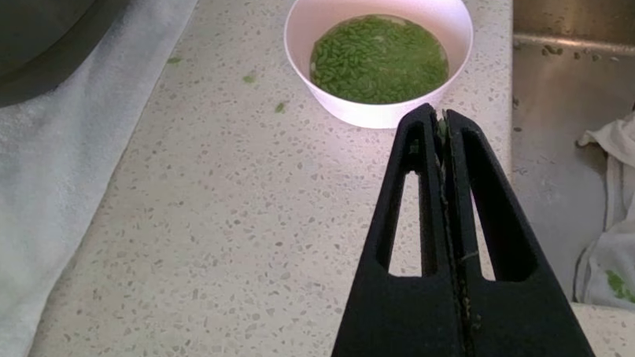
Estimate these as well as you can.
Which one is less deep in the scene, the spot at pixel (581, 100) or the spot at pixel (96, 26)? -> the spot at pixel (96, 26)
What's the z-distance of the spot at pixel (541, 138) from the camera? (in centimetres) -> 48.8 centimetres
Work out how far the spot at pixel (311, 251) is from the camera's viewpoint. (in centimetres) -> 28.2 centimetres
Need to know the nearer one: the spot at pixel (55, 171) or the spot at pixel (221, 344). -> the spot at pixel (221, 344)
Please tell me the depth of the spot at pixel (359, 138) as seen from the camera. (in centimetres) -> 31.0 centimetres
